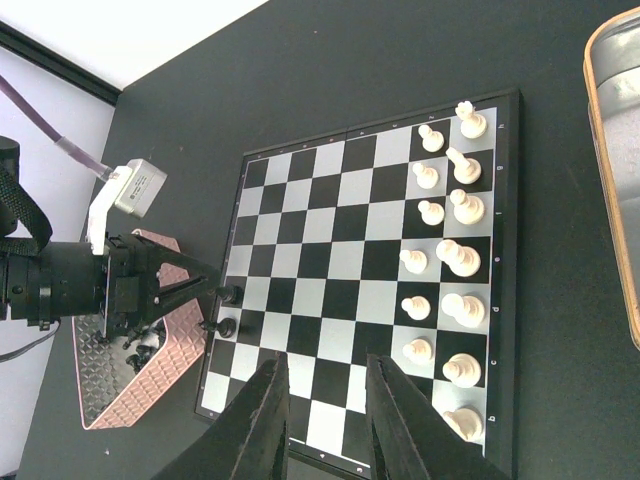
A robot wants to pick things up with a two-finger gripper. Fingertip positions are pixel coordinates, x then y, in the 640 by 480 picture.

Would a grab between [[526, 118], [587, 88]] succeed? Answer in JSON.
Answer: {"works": false, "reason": "misses"}

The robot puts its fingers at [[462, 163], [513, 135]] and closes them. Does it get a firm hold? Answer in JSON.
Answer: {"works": false, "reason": "misses"}

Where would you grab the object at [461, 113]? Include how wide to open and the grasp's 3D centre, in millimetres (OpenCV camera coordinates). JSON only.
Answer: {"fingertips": [[449, 138], [496, 109]], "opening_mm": 35, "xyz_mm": [110, -82, 274]}

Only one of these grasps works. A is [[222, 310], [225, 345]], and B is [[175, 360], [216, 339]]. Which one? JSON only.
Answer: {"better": "A", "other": "finger_hits_object"}

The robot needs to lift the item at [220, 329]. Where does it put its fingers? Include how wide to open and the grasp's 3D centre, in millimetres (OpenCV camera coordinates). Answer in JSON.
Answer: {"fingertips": [[220, 311], [224, 347]], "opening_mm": 37, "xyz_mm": [-89, 84, 372]}

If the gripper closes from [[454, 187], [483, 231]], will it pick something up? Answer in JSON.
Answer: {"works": true}

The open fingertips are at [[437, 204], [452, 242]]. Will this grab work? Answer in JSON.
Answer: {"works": false, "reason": "slips"}

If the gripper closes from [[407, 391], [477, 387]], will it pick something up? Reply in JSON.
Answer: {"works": false, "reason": "slips"}

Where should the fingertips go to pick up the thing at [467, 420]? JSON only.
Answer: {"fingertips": [[449, 431], [492, 413]]}

